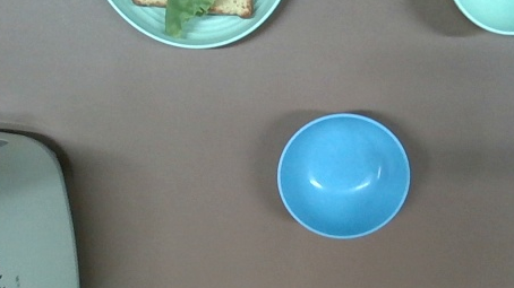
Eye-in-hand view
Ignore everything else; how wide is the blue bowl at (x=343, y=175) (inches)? Around 5.3 inches across.
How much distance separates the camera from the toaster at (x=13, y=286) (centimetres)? It's roughly 41.4 centimetres from the lens.
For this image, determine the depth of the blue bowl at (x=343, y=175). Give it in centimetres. 50.0 centimetres or so.
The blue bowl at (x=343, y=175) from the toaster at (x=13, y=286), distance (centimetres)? approx 34.9 centimetres
